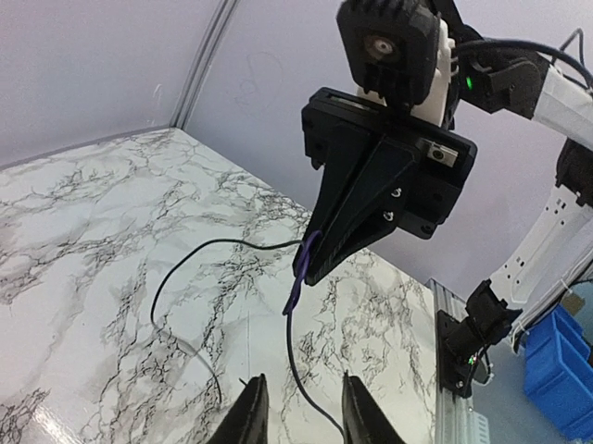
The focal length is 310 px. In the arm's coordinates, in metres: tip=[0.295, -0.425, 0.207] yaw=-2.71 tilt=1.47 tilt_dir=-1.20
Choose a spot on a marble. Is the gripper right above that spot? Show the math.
Marble: pixel (99, 217)
Going straight down, the gripper lands: below the image
Error right in the image ≈ -0.203 m
Error up in the image ≈ 0.257 m
Image right, in the arm's axes = (cos(yaw), sin(yaw)) = (cos(-2.71), sin(-2.71)) = (-0.908, -0.418)
Image up, in the arm's axes = (-sin(yaw), cos(yaw)) = (0.418, -0.908)
Move = error right · image right + error up · image up = -0.203 · (-0.908, -0.418) + 0.257 · (0.418, -0.908) = (0.292, -0.149) m
New position = tip + move = (0.295, -0.425) + (0.292, -0.149) = (0.587, -0.574) m
Length of the move = √(0.292² + (-0.149)²) = 0.328 m
Lined up (within 0.02 m)? 0.328 ≥ 0.02, so no
